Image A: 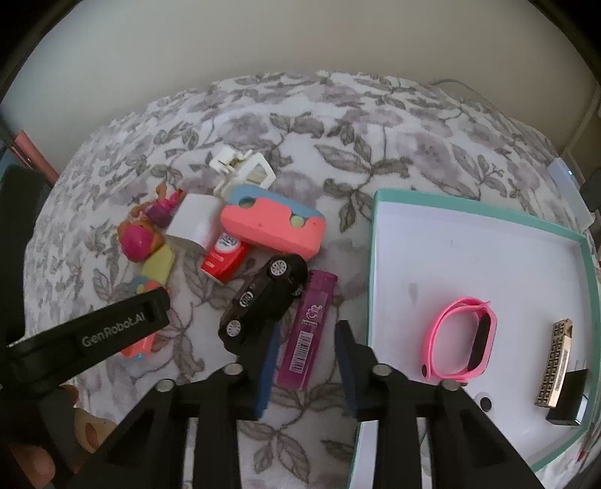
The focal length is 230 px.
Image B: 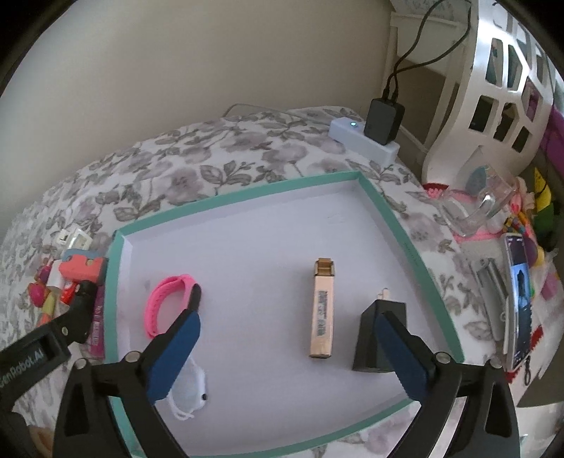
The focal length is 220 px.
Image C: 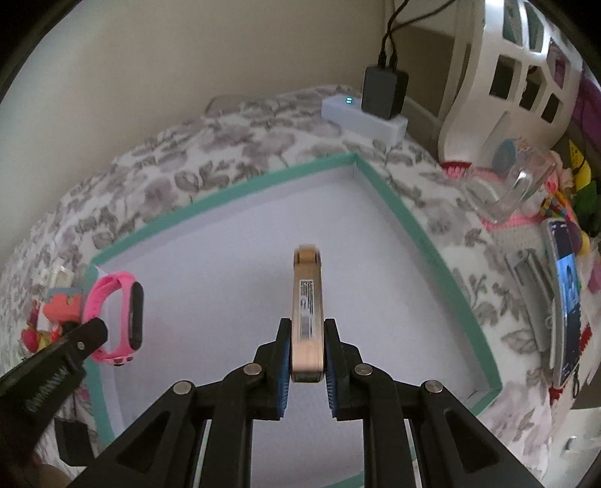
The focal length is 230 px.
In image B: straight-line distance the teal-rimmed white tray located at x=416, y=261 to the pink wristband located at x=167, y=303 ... 23.7 centimetres
